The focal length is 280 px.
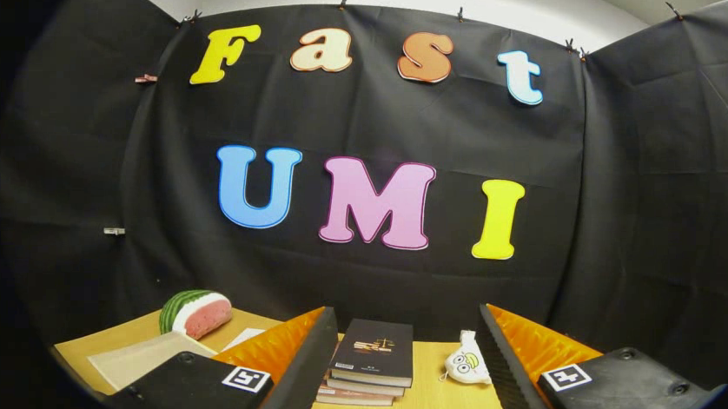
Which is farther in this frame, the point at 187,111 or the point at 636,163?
the point at 187,111

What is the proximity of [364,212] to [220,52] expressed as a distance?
1021 millimetres

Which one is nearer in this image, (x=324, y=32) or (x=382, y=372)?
(x=382, y=372)

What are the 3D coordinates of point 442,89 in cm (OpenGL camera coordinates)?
(25.7, 45.1, -87.4)

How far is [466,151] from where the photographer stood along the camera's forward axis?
0.870 meters

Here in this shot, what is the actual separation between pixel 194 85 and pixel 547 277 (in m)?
1.685

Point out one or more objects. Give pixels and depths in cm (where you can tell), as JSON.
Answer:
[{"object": "watermelon slice", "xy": [195, 313], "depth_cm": 59.8}, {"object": "small white plush toy", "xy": [467, 362], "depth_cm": 51.8}, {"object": "pale flat sheet", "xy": [139, 360]}]

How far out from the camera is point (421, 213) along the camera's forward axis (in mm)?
887

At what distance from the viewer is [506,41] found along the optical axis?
848mm

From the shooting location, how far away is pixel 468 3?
35.09 inches

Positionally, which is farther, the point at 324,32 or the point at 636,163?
the point at 324,32

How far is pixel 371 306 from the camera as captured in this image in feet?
2.935

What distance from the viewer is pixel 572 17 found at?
0.829 metres

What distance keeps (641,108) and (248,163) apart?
4.657 feet

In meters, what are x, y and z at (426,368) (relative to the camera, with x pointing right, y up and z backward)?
(0.139, -0.486, -0.604)

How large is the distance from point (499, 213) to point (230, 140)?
1.000 metres

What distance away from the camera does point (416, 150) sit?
2.897 feet

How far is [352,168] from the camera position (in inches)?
35.69
